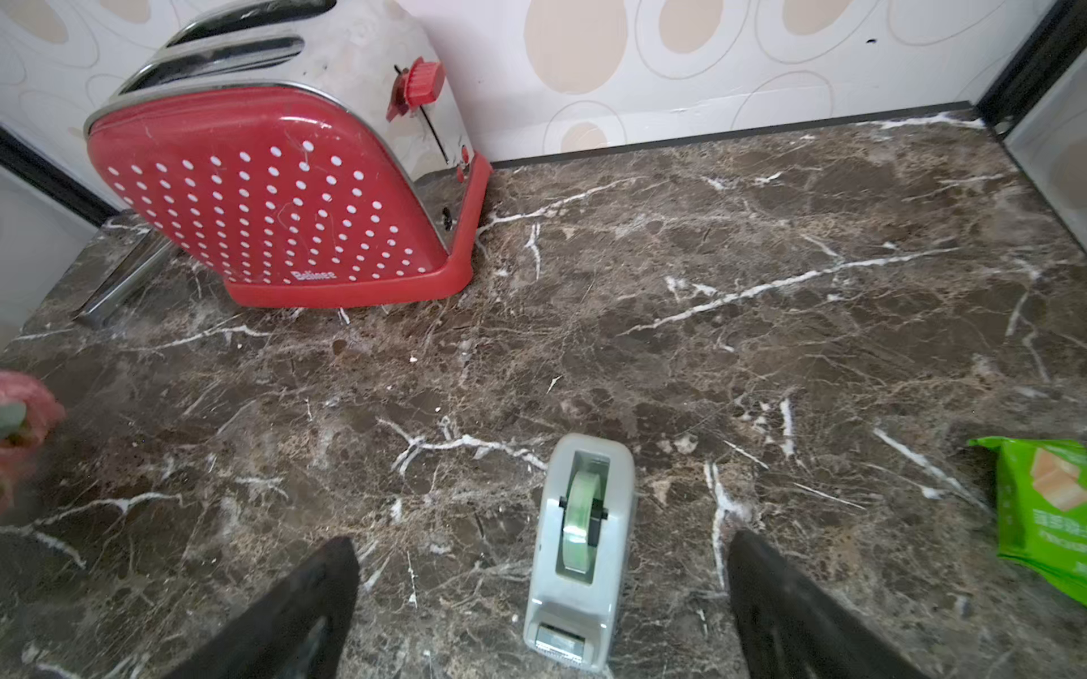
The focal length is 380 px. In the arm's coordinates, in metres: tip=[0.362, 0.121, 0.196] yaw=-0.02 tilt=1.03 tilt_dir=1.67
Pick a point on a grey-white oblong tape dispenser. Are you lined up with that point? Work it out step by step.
Grey-white oblong tape dispenser: at (586, 505)
Spot straight below the gripper: (592, 576)
Offset right in the picture ≈ 0.000 m
Offset up in the picture ≈ 0.031 m
Picture right, in the arm's axes = (cos(yaw), sin(yaw)) = (cos(-0.02), sin(-0.02)) = (1.000, -0.020)
Picture up, in the arm's axes = (-sin(yaw), cos(yaw)) = (0.020, 1.000)
Move = offset right × picture right + offset up × picture up = 0.000 × (1.000, -0.020) + 0.031 × (0.020, 1.000) = (0.001, 0.031) m
New position = tip + move = (0.362, 0.121) + (0.001, 0.031) = (0.363, 0.152) m
Distance to move = √(0.001² + 0.031²) = 0.031 m
Lined up (within 0.02 m)? 0.031 ≥ 0.02, so no
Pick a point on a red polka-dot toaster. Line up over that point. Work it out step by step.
Red polka-dot toaster: at (281, 140)
Spot straight below the gripper: (592, 576)
Offset right in the picture ≈ -0.174 m
Offset up in the picture ≈ 0.221 m
Picture right, in the arm's axes = (cos(yaw), sin(yaw)) = (cos(-0.02), sin(-0.02)) = (1.000, -0.020)
Picture up, in the arm's axes = (-sin(yaw), cos(yaw)) = (0.020, 1.000)
Move = offset right × picture right + offset up × picture up = -0.174 × (1.000, -0.020) + 0.221 × (0.020, 1.000) = (-0.170, 0.224) m
New position = tip + move = (0.362, 0.121) + (-0.170, 0.224) = (0.192, 0.345) m
Distance to move = √((-0.170)² + 0.224²) = 0.281 m
Lined up to begin with (within 0.02 m)? 0.281 ≥ 0.02, so no
